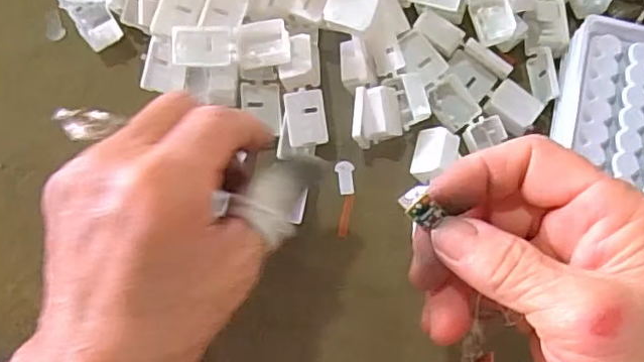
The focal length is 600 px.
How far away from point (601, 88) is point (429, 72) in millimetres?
82

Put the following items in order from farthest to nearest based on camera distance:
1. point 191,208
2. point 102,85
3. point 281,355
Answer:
point 102,85, point 281,355, point 191,208

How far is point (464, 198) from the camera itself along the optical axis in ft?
0.686

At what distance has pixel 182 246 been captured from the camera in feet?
0.659

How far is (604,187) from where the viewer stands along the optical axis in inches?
7.43

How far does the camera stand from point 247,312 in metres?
0.282

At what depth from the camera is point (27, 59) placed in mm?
321

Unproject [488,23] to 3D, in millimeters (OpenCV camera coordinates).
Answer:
(84, -79, 301)

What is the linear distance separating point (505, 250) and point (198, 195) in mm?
103

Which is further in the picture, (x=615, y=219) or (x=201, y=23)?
(x=201, y=23)

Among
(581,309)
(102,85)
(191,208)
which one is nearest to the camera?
(581,309)

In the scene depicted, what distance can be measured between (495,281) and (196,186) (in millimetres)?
103

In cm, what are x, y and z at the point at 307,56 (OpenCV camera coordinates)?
(-0.7, -6.0, 29.2)

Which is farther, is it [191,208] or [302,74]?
[302,74]

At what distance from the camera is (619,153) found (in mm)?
271

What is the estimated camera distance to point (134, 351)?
0.197m

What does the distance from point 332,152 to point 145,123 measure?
0.367 feet

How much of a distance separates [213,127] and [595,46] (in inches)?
7.47

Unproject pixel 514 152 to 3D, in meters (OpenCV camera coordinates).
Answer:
(0.067, -0.010, 0.205)

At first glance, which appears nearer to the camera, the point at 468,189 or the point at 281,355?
the point at 468,189

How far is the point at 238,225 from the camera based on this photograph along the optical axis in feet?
0.736

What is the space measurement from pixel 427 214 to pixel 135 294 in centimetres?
10.1

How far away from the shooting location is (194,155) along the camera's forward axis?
20.1cm
